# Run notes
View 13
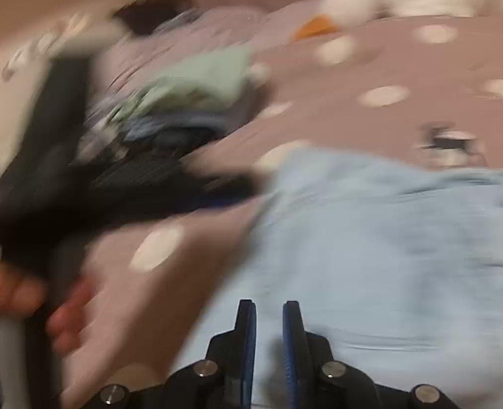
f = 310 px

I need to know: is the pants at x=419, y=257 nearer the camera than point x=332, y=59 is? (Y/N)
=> Y.
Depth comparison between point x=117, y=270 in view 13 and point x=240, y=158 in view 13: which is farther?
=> From the camera's viewpoint, the farther of point x=117, y=270 in view 13 and point x=240, y=158 in view 13 is point x=240, y=158 in view 13.
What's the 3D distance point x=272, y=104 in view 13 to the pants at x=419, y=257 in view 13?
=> The estimated distance from the pants at x=419, y=257 in view 13 to point x=272, y=104 in view 13 is 437 millimeters.
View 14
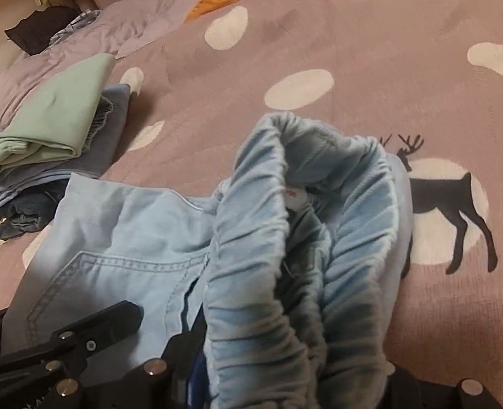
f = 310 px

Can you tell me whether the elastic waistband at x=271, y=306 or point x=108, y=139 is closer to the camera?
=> For the elastic waistband at x=271, y=306 versus point x=108, y=139, closer to the camera is the elastic waistband at x=271, y=306.
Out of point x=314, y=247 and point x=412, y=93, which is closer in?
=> Between point x=314, y=247 and point x=412, y=93, the one more in the foreground is point x=314, y=247.
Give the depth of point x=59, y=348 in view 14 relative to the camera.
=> The depth at point x=59, y=348 in view 14 is 96 millimeters.
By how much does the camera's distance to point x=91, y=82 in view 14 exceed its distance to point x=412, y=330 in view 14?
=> The range offset of point x=91, y=82 in view 14 beyond point x=412, y=330 in view 14 is 201 millimeters.
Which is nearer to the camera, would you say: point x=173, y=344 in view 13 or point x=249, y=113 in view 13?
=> Point x=173, y=344 in view 13 and point x=249, y=113 in view 13 differ in depth, and the closer of them is point x=173, y=344 in view 13.
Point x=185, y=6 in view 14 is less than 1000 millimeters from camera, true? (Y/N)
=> Y.
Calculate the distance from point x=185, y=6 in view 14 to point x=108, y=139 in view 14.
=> distance from point x=185, y=6 in view 14 to point x=108, y=139 in view 14 is roughly 619 millimeters
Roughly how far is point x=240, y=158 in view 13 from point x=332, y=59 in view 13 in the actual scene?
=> Taking depth into account, point x=240, y=158 in view 13 and point x=332, y=59 in view 13 are 277 millimeters apart.
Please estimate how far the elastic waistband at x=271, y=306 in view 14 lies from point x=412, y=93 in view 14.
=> Point x=412, y=93 in view 14 lies at a distance from the elastic waistband at x=271, y=306 in view 14 of about 202 millimeters.
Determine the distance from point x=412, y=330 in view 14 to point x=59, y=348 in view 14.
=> The actual distance between point x=412, y=330 in view 14 and point x=59, y=348 in view 14 is close to 147 millimeters.
